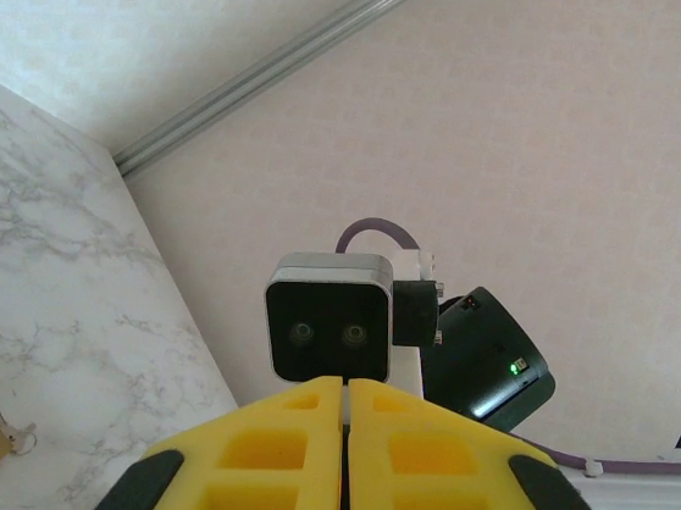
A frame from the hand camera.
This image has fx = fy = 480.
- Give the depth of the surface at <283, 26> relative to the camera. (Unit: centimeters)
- 77.2 centimeters.
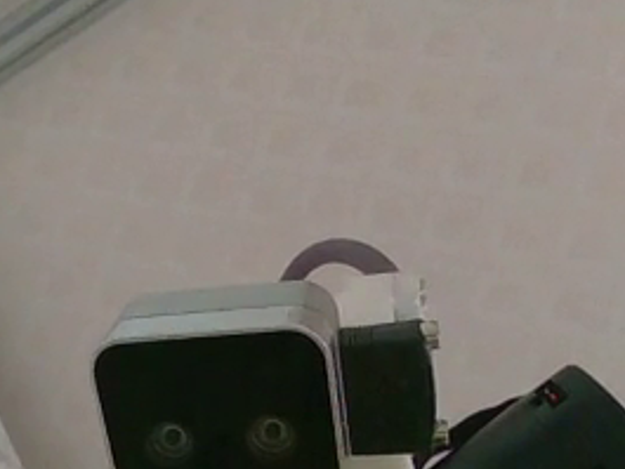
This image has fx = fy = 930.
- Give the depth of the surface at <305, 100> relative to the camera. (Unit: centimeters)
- 78.0 centimeters.
